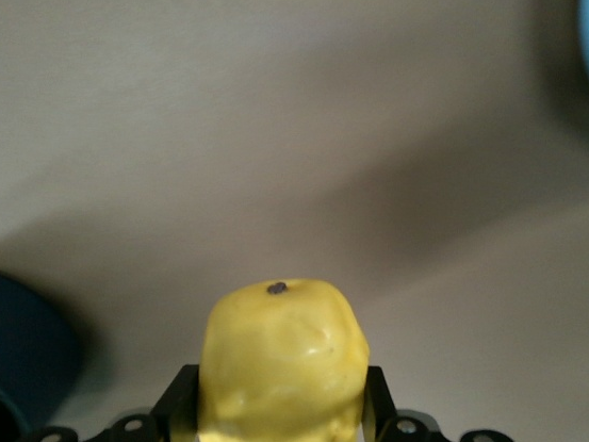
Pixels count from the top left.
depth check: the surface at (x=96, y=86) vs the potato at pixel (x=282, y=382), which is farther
The surface at (x=96, y=86) is more distant.
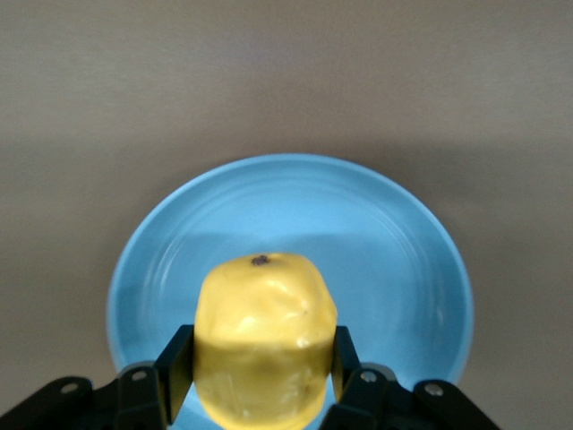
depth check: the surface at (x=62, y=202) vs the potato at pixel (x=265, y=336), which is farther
The surface at (x=62, y=202) is more distant.
